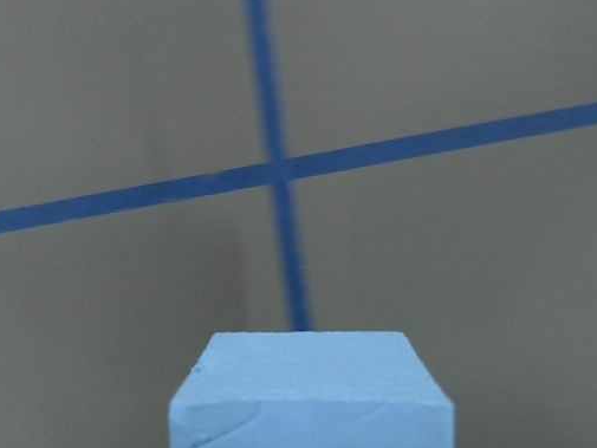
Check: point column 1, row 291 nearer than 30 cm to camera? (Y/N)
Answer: Y.
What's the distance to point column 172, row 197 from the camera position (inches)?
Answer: Approximately 9.8 in.
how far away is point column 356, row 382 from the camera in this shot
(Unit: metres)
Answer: Approximately 0.127 m.
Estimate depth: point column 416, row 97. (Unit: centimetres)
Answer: Approximately 25.6 cm.
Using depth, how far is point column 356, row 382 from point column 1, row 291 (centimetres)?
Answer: Approximately 19.0 cm.
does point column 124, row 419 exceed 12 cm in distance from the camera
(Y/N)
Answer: Y.
